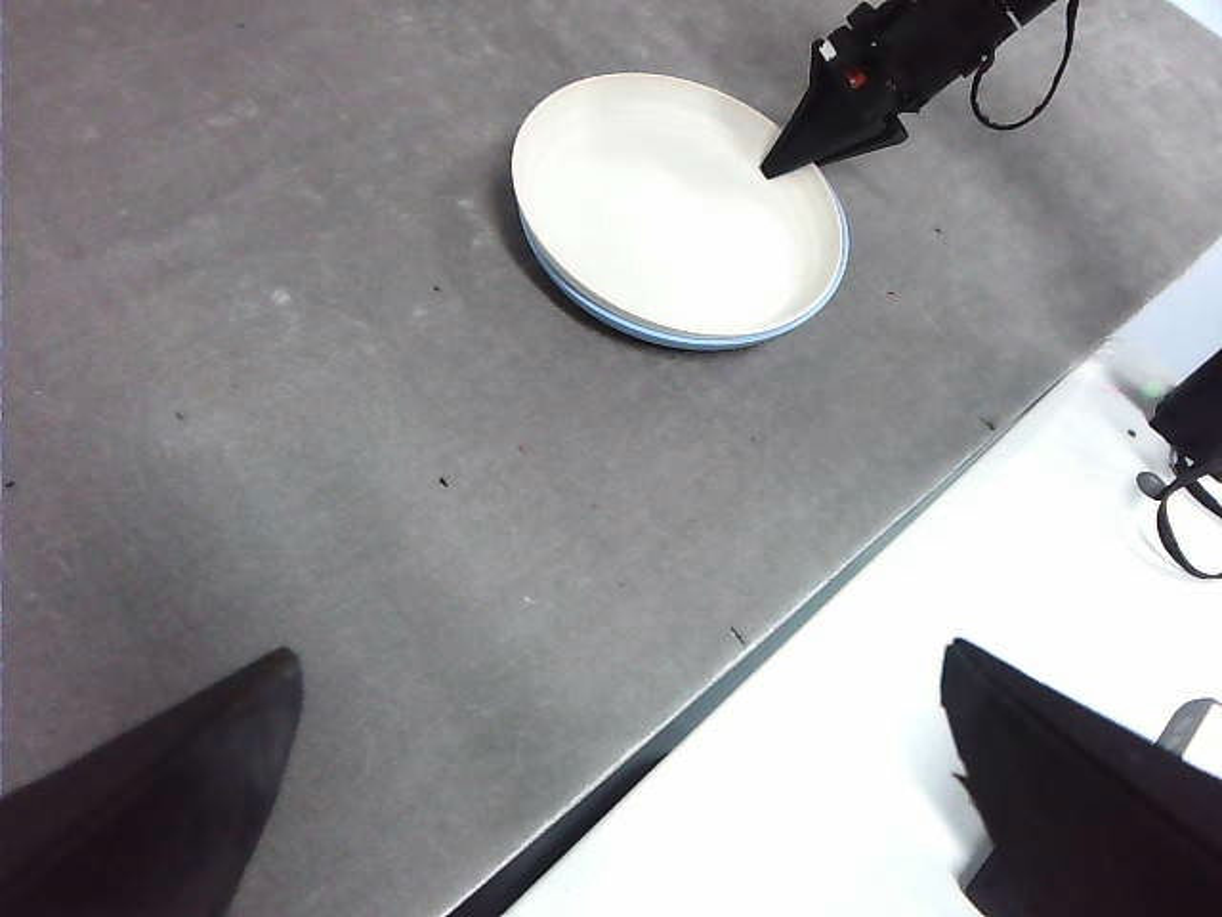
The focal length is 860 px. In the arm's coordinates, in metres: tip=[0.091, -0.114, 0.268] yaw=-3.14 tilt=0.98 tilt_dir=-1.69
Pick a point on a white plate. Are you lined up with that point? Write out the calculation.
White plate: pixel (646, 199)
Spot straight below the gripper: (507, 915)
Error right in the image ≈ 0.052 m
Error up in the image ≈ 0.386 m
Image right, in the arm's axes = (cos(yaw), sin(yaw)) = (cos(-3.14), sin(-3.14)) = (-1.000, -0.002)
Image up, in the arm's axes = (-sin(yaw), cos(yaw)) = (0.002, -1.000)
Move = error right × image right + error up × image up = 0.052 × (-1.000, -0.002) + 0.386 × (0.002, -1.000) = (-0.051, -0.386) m
New position = tip + move = (0.091, -0.114) + (-0.051, -0.386) = (0.040, -0.500) m
Length of the move = √((-0.051)² + (-0.386)²) = 0.389 m
Lined up (within 0.02 m)? 0.389 ≥ 0.02, so no
